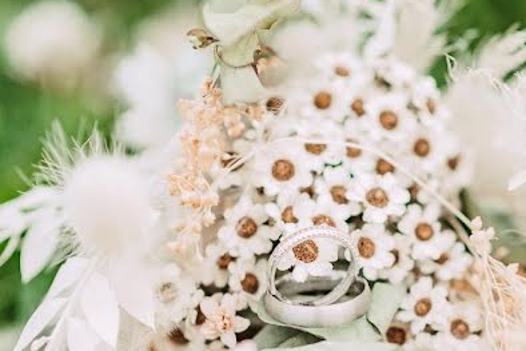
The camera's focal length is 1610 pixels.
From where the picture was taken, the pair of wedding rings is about 34.2 centimetres away.
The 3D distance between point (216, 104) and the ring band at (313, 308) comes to 5.4 centimetres.
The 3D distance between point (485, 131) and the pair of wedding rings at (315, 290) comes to 6.0 centimetres.
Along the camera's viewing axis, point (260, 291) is 34.1 centimetres out.
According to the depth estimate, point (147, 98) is 39.0 centimetres from the camera.
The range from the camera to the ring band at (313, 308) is 33.2 centimetres.
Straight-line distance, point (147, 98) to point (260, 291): 7.4 centimetres.
